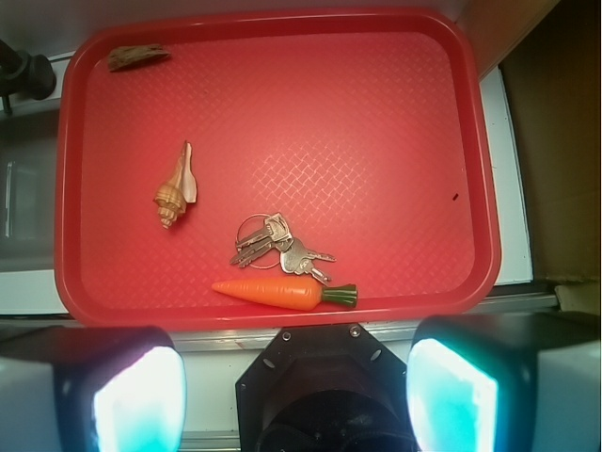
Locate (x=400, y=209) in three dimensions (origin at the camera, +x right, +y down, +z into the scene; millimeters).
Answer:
(107, -20, 289)

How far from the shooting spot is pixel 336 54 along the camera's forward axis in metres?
0.30

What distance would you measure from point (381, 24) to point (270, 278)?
0.28m

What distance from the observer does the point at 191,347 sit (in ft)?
0.92

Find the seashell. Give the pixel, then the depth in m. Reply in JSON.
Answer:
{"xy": [176, 186], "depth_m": 0.271}

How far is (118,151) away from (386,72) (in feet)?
0.90

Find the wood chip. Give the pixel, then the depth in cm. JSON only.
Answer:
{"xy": [137, 56], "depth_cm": 29.9}

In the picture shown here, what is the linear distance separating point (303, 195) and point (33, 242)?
0.27 metres

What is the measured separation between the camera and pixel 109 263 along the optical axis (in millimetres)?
288

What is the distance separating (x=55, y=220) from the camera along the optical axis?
28.1 cm

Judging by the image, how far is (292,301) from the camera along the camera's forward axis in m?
0.27

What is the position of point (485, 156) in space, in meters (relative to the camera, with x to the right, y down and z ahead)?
(0.187, -0.069, 0.281)

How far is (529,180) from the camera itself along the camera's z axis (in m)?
0.28

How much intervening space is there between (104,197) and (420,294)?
1.026 feet

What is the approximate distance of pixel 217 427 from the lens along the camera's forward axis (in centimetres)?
27.5

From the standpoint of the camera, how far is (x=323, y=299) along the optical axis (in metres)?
0.27
